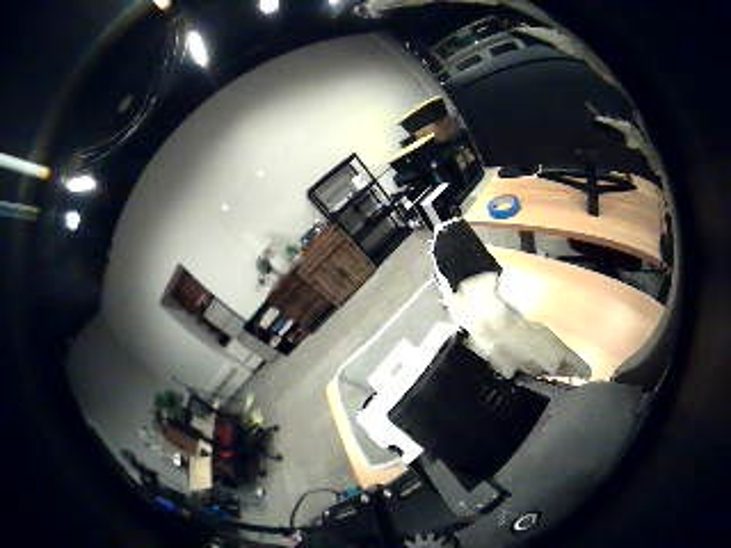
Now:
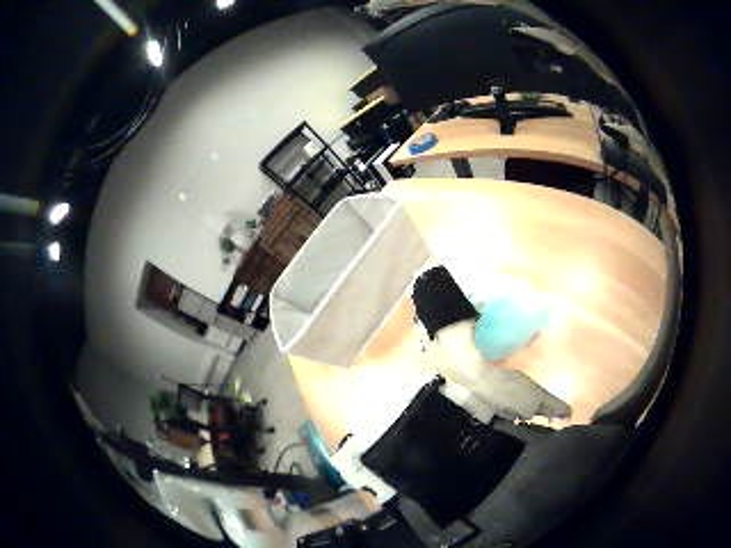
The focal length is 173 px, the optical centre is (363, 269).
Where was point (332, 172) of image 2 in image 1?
[377, 207]
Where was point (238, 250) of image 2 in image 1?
[275, 272]
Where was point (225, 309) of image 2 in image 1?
[252, 327]
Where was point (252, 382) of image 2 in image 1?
[266, 403]
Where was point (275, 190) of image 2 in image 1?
[319, 219]
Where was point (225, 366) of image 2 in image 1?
[240, 380]
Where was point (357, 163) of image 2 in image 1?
[403, 200]
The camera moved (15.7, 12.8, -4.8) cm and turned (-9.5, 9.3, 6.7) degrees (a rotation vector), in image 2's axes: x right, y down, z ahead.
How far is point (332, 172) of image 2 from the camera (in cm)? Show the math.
Match in image 1: (377, 207)
Lens distortion: too large to triangulate
Depth ~ 256.4 cm
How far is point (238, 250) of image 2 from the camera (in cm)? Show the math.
Match in image 1: (275, 272)
Lens distortion: too large to triangulate
Depth ~ 214.8 cm
